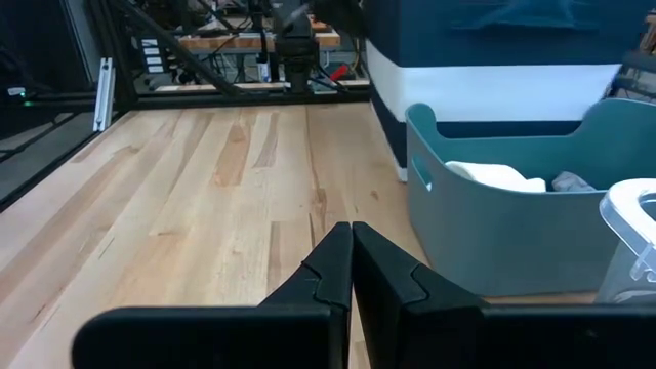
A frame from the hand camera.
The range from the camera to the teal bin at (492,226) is 23.0 centimetres.
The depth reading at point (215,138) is 56.6 centimetres.
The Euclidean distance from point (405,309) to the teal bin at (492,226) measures 19.7 centimetres.
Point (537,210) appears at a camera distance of 21.5 centimetres.
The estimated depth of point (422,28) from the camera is 33.3 centimetres.
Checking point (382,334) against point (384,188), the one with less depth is point (382,334).
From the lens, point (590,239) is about 23.1 centimetres away.
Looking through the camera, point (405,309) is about 6.1 centimetres away.
